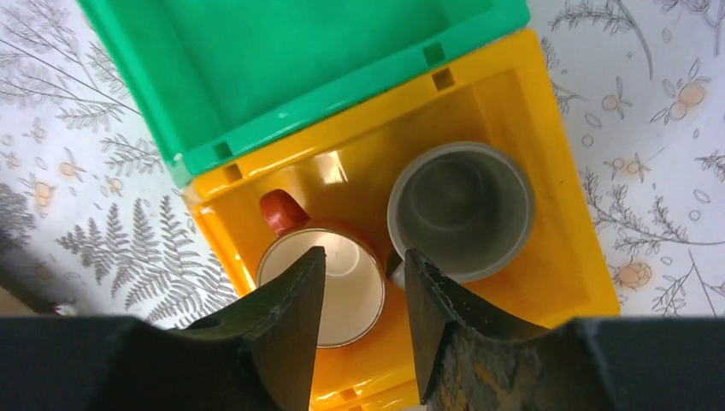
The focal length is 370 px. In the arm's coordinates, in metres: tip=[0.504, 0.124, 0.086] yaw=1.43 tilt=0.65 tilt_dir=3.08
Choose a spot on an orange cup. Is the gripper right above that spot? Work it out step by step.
Orange cup: at (353, 300)
Where the gripper would land: (368, 234)
Error right in the image ≈ -0.007 m
Error up in the image ≈ -0.031 m
Image right, in the arm's axes = (cos(yaw), sin(yaw)) = (cos(1.43), sin(1.43)) = (0.140, 0.990)
Image up, in the arm's axes = (-sin(yaw), cos(yaw)) = (-0.990, 0.140)
Move = error right * image right + error up * image up = -0.007 * (0.140, 0.990) + (-0.031) * (-0.990, 0.140) = (0.030, -0.011) m
Target = tip + move = (0.504, 0.124) + (0.030, -0.011) = (0.534, 0.113) m
Length of the move = sqrt(0.030^2 + (-0.011)^2) = 0.032 m
Lined up (within 0.02 m)? 0.032 >= 0.02, so no
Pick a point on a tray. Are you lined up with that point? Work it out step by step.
Tray: at (340, 158)
Where the gripper would land: (368, 234)
Error right in the image ≈ -0.019 m
Error up in the image ≈ 0.032 m
Image right, in the arm's axes = (cos(yaw), sin(yaw)) = (cos(1.43), sin(1.43)) = (0.140, 0.990)
Image up, in the arm's axes = (-sin(yaw), cos(yaw)) = (-0.990, 0.140)
Move = error right * image right + error up * image up = -0.019 * (0.140, 0.990) + 0.032 * (-0.990, 0.140) = (-0.034, -0.014) m
Target = tip + move = (0.504, 0.124) + (-0.034, -0.014) = (0.470, 0.110) m
Length of the move = sqrt((-0.034)^2 + (-0.014)^2) = 0.037 m
Lined up (within 0.02 m)? 0.037 >= 0.02, so no
